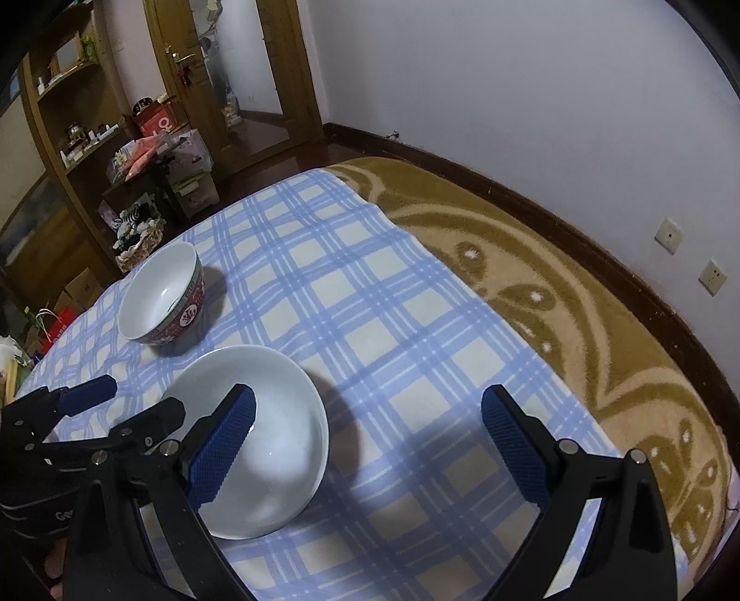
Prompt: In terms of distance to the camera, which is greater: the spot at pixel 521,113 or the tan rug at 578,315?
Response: spot at pixel 521,113

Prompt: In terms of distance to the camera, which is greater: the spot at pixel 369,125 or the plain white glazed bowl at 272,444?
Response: spot at pixel 369,125

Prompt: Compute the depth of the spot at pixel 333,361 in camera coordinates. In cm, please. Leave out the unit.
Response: 19.5

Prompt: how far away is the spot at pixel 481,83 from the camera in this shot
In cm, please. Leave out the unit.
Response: 72.9

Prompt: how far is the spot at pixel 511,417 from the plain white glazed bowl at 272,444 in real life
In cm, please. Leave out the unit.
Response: 15.1

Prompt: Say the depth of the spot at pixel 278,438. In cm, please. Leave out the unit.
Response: 16.8

